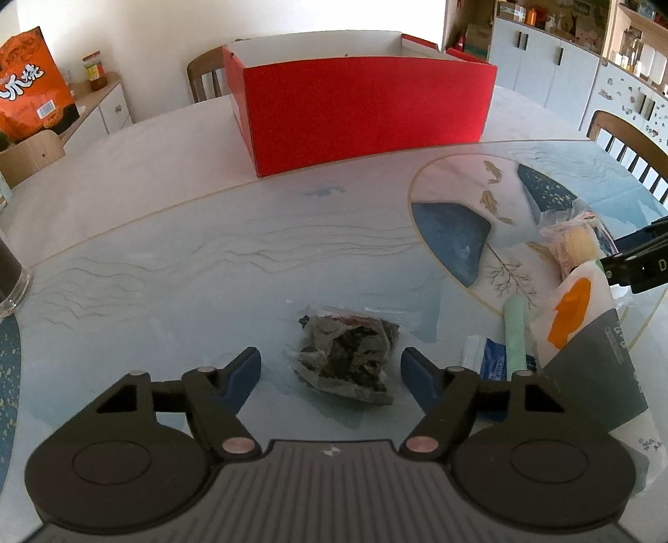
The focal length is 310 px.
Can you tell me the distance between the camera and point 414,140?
30.4 cm

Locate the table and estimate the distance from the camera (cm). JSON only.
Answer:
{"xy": [167, 259], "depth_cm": 21.4}

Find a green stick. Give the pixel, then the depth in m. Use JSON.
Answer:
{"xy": [514, 334], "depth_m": 0.164}

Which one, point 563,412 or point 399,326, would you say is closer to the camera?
point 563,412

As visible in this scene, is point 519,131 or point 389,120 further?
point 519,131

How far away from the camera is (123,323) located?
179 mm

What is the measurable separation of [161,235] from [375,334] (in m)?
0.193

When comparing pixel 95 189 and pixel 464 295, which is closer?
pixel 464 295

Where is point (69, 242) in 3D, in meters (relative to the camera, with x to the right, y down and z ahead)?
(-0.264, -0.036, 0.232)

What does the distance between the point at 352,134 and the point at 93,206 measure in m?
0.288

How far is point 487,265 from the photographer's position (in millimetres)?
210

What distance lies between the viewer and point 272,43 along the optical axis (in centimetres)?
33.3

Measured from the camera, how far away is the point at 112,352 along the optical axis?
0.164 metres

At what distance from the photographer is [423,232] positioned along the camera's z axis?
230 millimetres

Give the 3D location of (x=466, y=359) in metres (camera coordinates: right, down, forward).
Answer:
(0.078, 0.046, 0.164)

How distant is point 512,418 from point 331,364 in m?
0.092

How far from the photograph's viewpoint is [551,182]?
29.1 centimetres

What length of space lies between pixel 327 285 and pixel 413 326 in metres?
0.059

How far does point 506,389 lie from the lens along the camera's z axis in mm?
81
